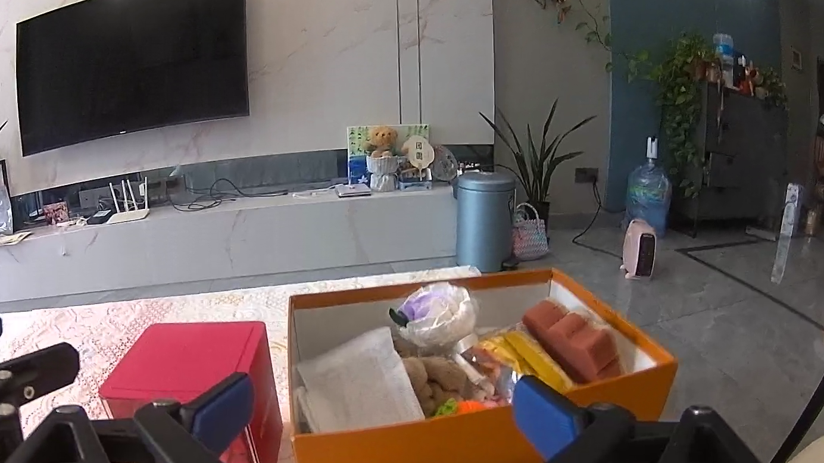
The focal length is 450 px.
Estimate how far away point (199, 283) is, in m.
1.80
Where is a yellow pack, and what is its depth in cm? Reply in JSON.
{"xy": [523, 353], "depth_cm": 36.6}
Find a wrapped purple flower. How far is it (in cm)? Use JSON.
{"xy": [433, 307], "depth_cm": 39.5}
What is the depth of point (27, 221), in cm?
177.6
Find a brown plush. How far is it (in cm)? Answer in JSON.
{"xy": [433, 371], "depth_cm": 36.3}
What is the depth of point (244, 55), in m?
1.67
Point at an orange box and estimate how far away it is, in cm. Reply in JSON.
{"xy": [450, 446], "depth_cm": 26.0}
